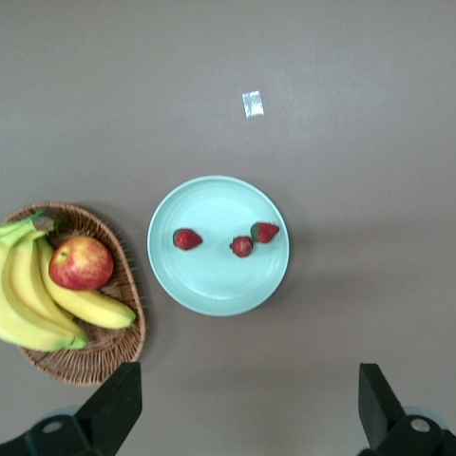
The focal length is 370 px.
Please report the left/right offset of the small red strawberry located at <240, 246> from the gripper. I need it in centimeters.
left by 3.6 cm
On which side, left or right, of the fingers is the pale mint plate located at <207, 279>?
left
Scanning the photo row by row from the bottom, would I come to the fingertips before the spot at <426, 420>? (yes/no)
no
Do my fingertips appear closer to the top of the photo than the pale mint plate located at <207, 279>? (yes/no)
no
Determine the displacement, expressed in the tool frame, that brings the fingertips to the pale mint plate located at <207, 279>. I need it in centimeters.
left by 8.8 cm; down by 4.0 cm; forward by 37.2 cm
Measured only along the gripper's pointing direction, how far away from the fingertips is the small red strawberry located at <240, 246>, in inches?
around 13.2 in
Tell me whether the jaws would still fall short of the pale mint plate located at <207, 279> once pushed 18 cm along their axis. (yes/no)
yes
